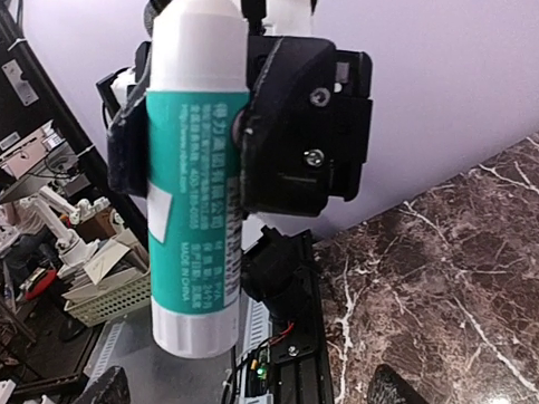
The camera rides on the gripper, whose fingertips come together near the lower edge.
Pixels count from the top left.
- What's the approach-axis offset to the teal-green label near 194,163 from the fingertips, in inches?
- 0.4 inches
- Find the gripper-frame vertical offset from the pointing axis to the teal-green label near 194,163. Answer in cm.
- 5.9 centimeters up
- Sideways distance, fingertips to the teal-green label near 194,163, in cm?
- 1.1 centimeters left
